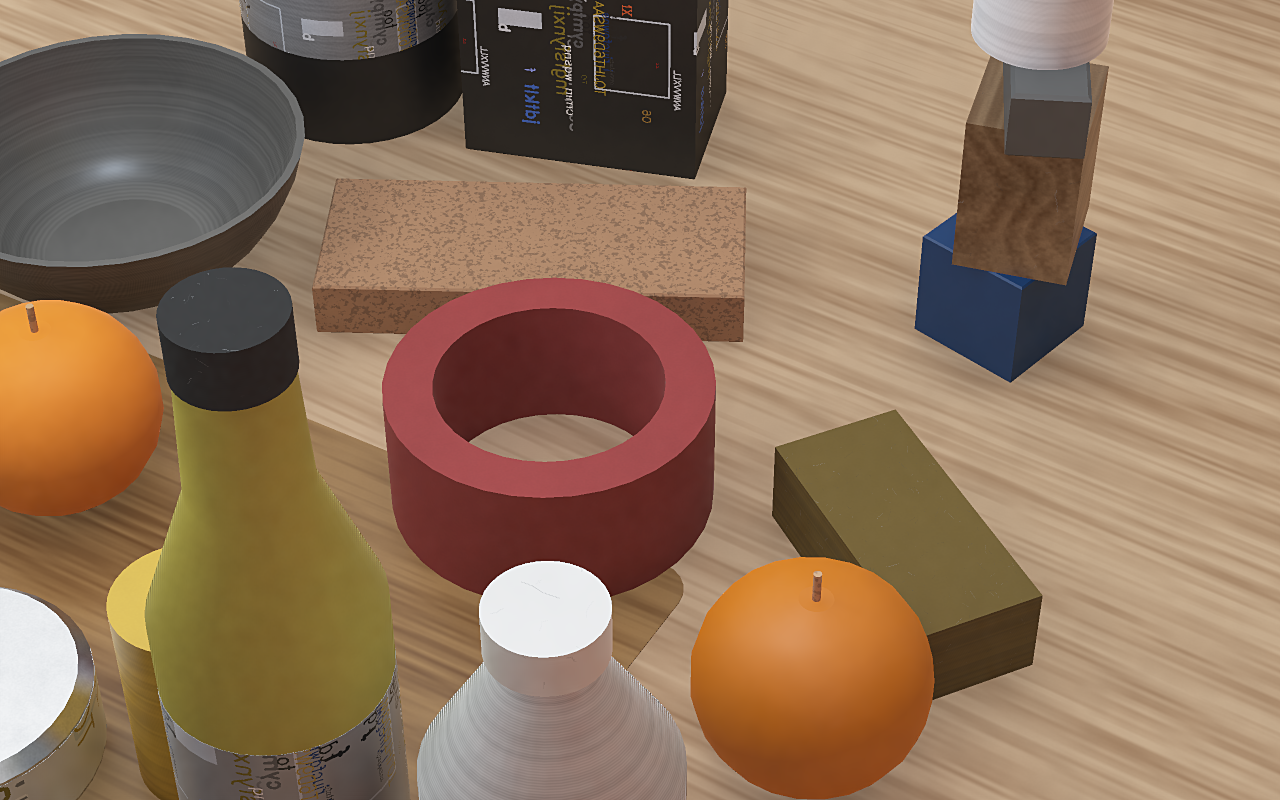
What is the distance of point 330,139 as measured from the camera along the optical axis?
3.267ft

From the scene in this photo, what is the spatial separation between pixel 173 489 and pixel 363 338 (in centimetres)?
9.8

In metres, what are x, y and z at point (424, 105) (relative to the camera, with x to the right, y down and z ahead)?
(-0.086, -0.117, 0.998)

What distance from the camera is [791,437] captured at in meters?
0.866

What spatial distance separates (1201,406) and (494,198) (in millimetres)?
269

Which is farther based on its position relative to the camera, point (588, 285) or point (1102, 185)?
point (1102, 185)

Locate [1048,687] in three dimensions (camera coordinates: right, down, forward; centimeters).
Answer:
(12.7, 8.9, 77.9)

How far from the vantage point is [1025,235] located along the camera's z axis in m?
0.850

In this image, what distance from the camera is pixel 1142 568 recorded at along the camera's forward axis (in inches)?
32.20

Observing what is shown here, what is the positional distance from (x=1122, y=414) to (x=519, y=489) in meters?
0.229

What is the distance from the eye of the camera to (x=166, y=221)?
95.2 cm

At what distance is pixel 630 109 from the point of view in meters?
0.962

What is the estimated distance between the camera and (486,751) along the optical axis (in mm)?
574

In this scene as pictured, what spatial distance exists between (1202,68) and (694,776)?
0.434m

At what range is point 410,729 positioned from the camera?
0.767m

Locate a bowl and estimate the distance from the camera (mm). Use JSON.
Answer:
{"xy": [137, 166], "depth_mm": 970}

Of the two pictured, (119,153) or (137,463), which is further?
(119,153)

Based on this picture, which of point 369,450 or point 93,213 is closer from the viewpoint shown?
point 369,450
